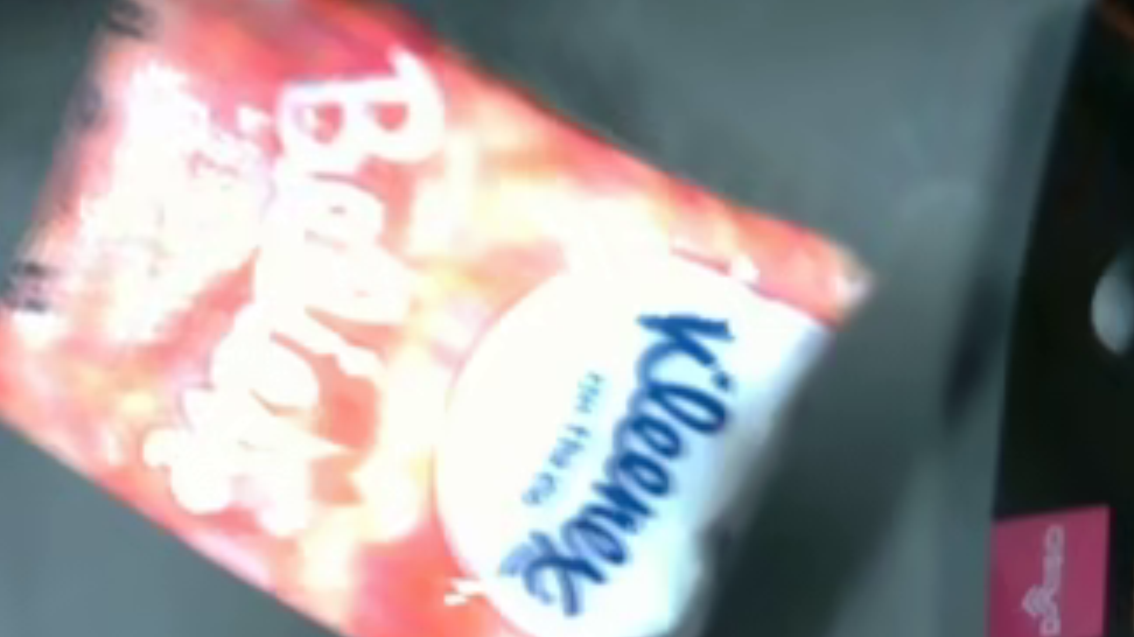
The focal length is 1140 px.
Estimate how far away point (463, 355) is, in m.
0.123
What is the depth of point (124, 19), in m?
0.124
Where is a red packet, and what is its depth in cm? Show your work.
Location: (407, 344)
Opposite edges: (56, 164), (734, 507)
Span in the image = sqrt((734 - 56)^2 + (507 - 164)^2) = 760 px
True span: about 8.7 cm
Depth = focal length * true span / span in the image = 1140 * 8.7 / 760 = 13.1 cm
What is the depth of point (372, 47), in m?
0.122
